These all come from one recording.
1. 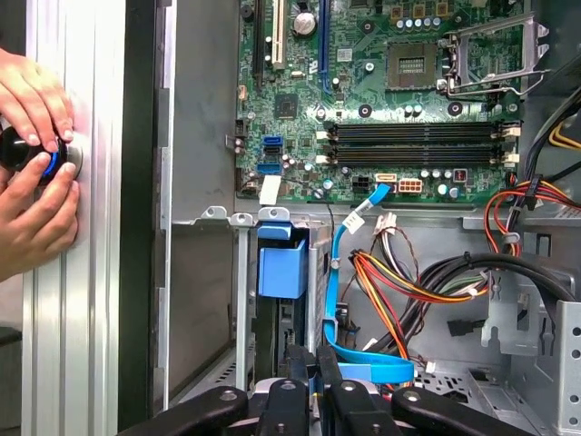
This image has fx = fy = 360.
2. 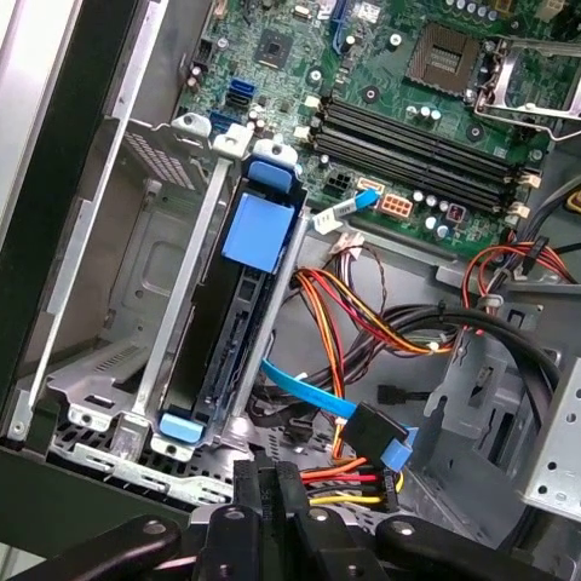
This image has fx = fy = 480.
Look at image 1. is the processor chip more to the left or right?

Right.

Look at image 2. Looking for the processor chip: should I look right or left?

Right.

